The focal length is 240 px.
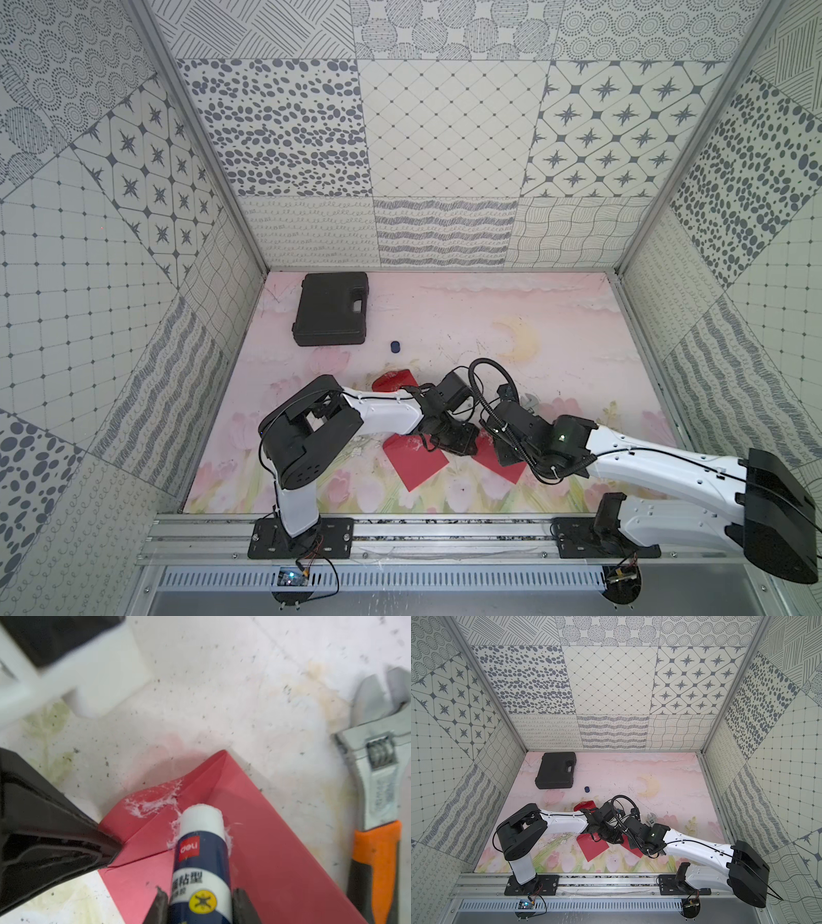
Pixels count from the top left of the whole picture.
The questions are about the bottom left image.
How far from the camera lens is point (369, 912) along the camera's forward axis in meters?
0.139

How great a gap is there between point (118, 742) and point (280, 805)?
0.112 meters

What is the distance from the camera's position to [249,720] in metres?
0.155

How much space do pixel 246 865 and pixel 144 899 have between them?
6.7 cm

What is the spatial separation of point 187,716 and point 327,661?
9.5 cm

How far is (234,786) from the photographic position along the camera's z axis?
0.145 m

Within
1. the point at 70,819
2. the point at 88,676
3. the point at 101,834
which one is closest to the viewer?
the point at 88,676

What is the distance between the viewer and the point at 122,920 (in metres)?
0.155

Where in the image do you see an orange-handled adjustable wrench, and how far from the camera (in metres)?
(375,855), 0.139 metres

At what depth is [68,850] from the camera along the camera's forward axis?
0.376ft

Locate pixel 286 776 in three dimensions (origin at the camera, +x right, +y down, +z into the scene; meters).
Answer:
(0.051, 0.004, 0.154)

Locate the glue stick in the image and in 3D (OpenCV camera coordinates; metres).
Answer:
(200, 855), at (-0.002, 0.033, 0.098)

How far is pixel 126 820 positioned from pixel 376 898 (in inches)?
5.96

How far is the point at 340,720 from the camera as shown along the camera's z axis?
0.505 feet

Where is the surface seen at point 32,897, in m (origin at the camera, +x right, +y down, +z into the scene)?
(-0.086, 0.059, 0.115)

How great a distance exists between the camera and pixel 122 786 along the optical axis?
0.156 metres

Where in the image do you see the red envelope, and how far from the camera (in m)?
(283,873), 0.135 m

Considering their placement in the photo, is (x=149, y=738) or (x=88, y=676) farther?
(x=149, y=738)

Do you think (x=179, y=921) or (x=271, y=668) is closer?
(x=179, y=921)

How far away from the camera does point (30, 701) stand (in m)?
0.063
